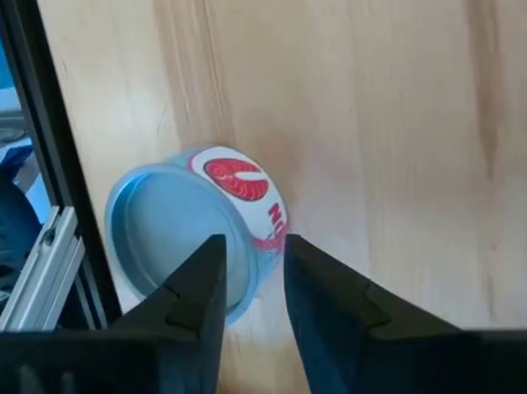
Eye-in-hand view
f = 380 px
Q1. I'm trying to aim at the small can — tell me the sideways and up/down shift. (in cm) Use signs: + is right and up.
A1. (-2.5, 0.5)

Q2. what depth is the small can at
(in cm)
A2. 13.1

